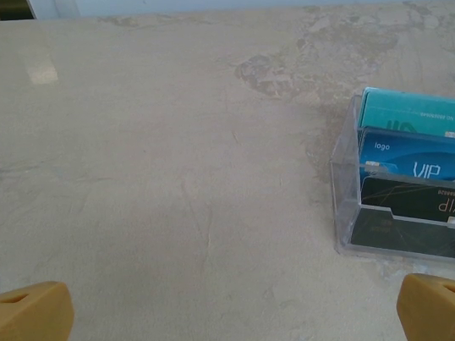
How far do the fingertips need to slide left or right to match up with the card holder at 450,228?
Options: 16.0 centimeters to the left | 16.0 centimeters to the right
16.0 centimeters to the right
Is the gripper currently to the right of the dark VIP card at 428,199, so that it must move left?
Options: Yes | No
No
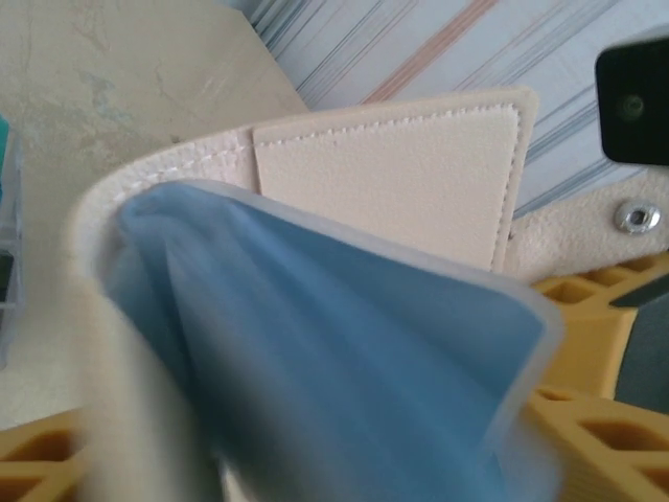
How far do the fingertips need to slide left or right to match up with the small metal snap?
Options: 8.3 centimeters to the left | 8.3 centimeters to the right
8.3 centimeters to the right
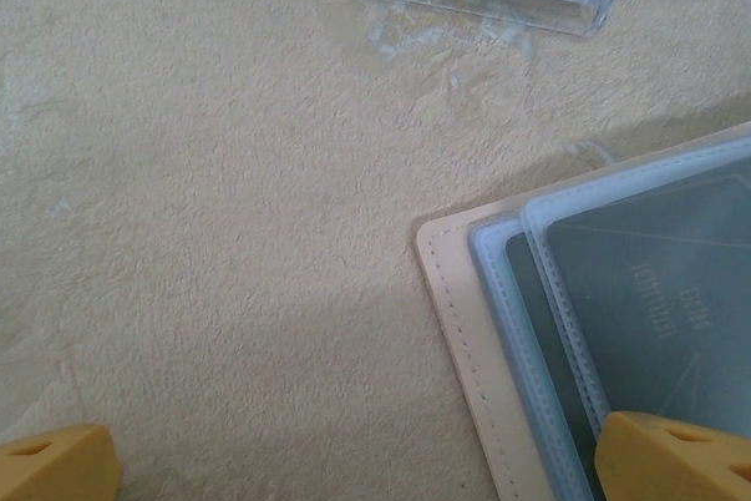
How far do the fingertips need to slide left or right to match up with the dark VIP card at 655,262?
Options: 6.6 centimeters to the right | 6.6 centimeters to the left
6.6 centimeters to the right
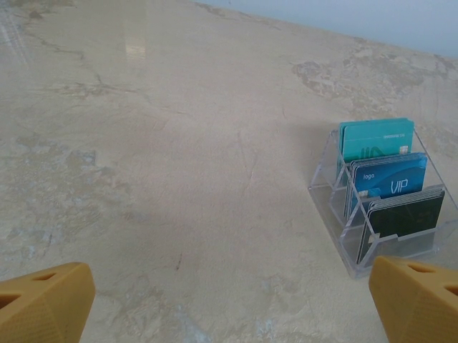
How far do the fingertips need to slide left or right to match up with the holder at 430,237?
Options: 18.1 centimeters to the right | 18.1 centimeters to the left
18.1 centimeters to the right
